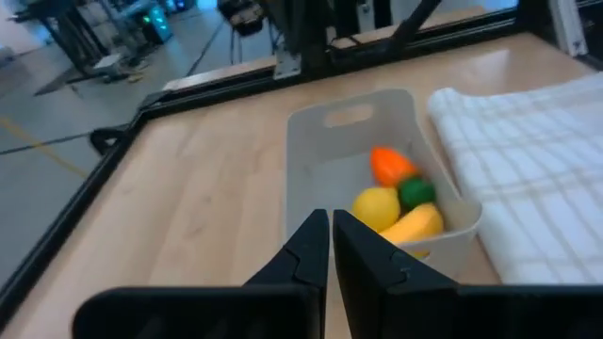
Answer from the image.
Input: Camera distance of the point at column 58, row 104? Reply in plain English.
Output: Maybe 3.58 m.
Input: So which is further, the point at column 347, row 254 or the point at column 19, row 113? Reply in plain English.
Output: The point at column 19, row 113.
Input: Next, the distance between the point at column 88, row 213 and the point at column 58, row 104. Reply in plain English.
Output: approx 4.17 m
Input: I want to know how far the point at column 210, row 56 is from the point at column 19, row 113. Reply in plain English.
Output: roughly 2.49 m
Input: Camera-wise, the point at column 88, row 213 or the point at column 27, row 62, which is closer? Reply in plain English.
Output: The closer one is the point at column 88, row 213.
